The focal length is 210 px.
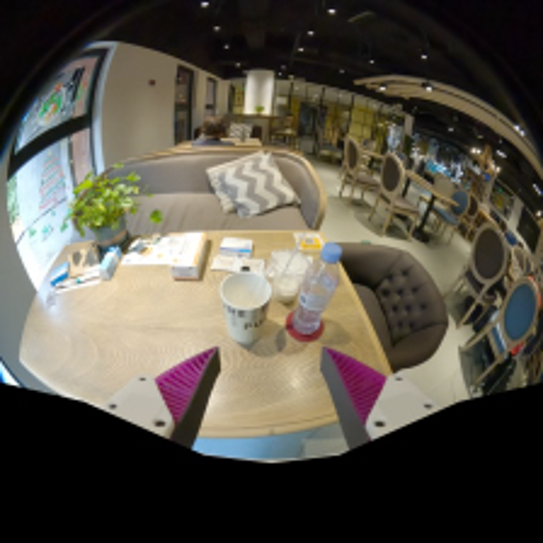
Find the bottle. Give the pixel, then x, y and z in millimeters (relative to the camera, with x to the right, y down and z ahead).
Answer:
(316,292), at (73, 37, 351)

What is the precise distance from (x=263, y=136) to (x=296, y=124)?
205.7 cm

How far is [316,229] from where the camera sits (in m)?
1.224

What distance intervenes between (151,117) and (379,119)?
607.4cm

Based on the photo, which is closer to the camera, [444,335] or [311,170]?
[444,335]

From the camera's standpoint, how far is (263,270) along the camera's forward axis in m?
0.597

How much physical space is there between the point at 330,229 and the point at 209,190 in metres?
1.375

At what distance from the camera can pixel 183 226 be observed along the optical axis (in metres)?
1.153

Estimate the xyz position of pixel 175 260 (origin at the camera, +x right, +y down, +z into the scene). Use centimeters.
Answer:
(-25.5, -2.6, 51.6)

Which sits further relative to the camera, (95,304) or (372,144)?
(372,144)

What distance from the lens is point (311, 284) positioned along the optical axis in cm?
35.2

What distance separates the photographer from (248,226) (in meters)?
1.179

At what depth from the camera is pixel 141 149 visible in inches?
74.00

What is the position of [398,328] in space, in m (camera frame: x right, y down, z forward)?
(0.525, 0.242, 0.746)

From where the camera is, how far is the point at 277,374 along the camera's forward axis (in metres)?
0.379

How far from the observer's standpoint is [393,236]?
2.335m

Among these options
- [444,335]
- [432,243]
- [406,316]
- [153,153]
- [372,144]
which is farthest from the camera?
[372,144]

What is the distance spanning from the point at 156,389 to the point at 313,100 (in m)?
6.597
